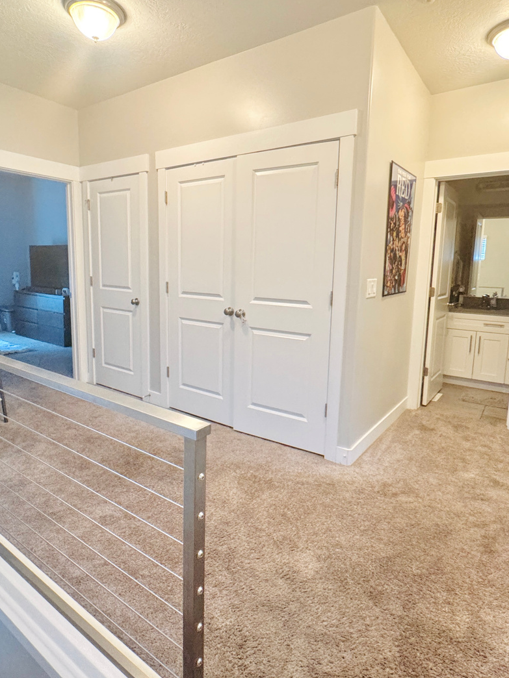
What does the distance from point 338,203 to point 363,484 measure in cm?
163

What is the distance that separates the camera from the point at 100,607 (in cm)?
145

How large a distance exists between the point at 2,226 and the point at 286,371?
6.61m

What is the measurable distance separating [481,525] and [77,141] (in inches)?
170

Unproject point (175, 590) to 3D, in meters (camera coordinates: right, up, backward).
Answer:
(-0.30, -0.95, -1.53)

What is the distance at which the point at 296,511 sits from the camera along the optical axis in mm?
2020

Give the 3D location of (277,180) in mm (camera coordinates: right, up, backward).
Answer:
(154, 1020, -2429)

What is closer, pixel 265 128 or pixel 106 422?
pixel 265 128

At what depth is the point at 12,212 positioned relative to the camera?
6876mm

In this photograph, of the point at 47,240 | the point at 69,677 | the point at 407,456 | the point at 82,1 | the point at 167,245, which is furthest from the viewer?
the point at 47,240

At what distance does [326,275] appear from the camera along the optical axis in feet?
7.68

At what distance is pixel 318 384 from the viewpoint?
2.47m

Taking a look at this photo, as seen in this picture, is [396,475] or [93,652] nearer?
[93,652]

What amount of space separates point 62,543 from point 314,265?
1923 millimetres

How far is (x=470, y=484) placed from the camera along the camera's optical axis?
2308mm

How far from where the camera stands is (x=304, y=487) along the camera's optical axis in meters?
2.23

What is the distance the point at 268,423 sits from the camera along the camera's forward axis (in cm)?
275

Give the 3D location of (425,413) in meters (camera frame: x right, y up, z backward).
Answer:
(1.50, -0.63, -3.42)

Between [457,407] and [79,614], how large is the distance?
3354 mm

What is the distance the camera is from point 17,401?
3399mm

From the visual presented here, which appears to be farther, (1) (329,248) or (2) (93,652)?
(1) (329,248)

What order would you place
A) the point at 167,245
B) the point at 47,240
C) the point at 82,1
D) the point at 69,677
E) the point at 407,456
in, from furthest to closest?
the point at 47,240
the point at 167,245
the point at 407,456
the point at 82,1
the point at 69,677

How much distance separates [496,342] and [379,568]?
3089mm
